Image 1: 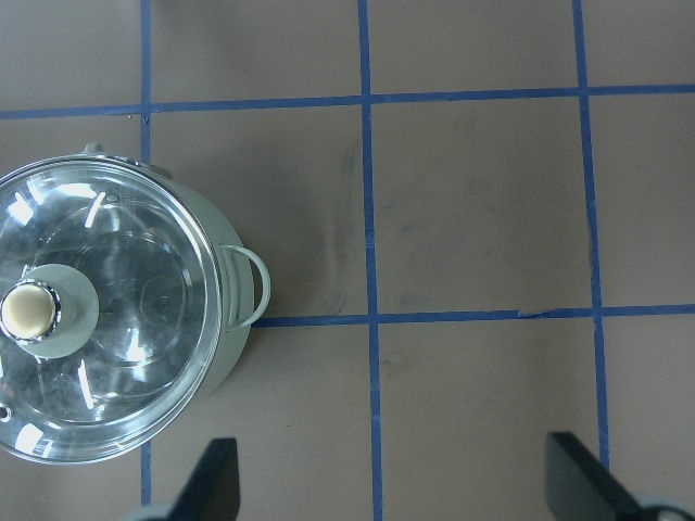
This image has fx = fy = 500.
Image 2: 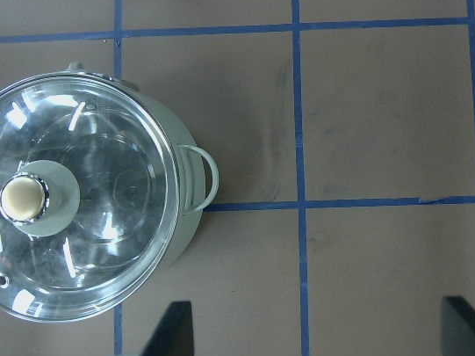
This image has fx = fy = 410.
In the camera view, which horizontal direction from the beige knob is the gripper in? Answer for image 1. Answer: right
